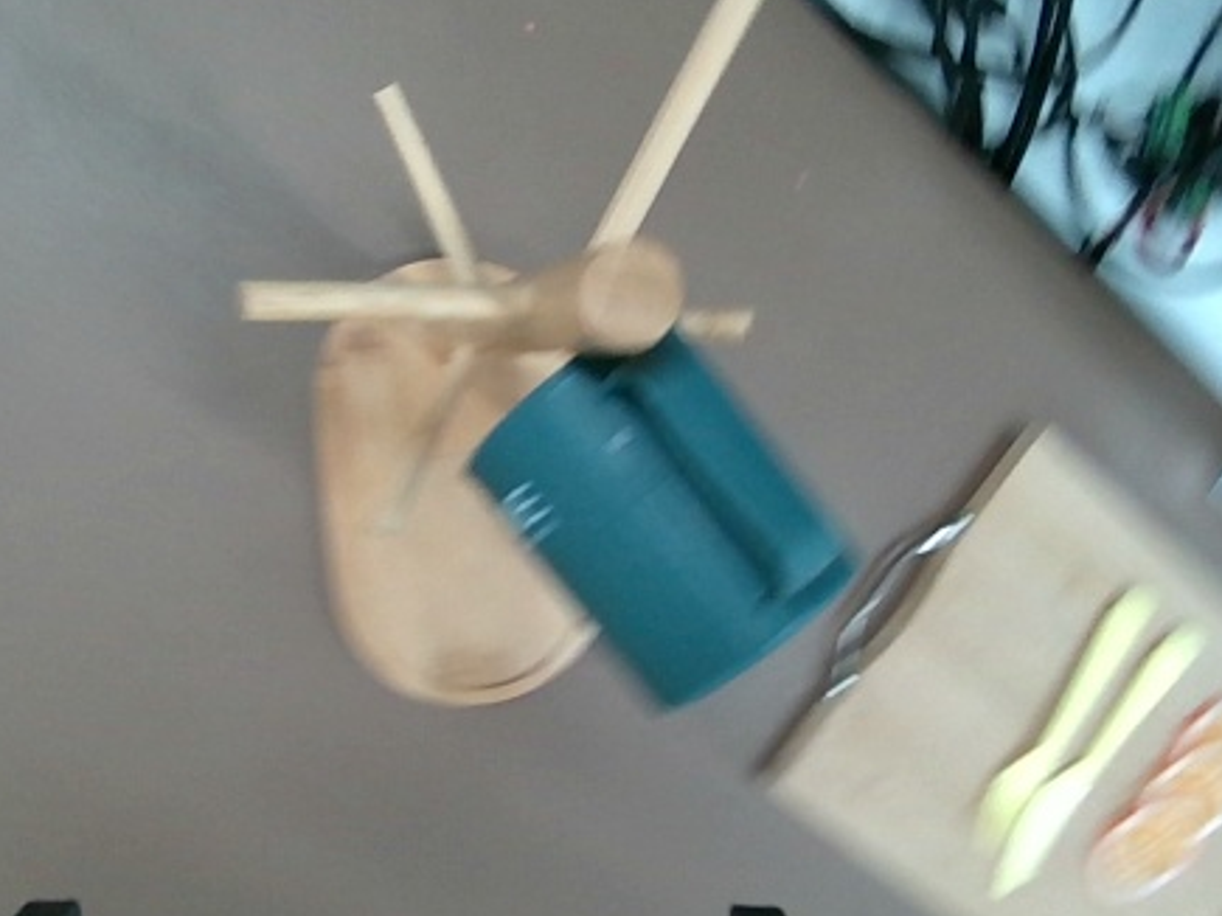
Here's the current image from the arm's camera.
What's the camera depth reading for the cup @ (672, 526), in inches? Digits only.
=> 11.5
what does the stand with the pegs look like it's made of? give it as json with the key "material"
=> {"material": "wood"}
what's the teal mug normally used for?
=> drinking beverages like coffee or tea
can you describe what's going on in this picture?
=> a teal mug is by a wooden stand with several pegs sticking out, on a grey-brown surface. to the lower right there's a tan board or tray with a metal handle, holding two pale yellow-green utensils and some round orange pieces. a tangle of cables shows in the top right corner, and the picture is a bit blurry.
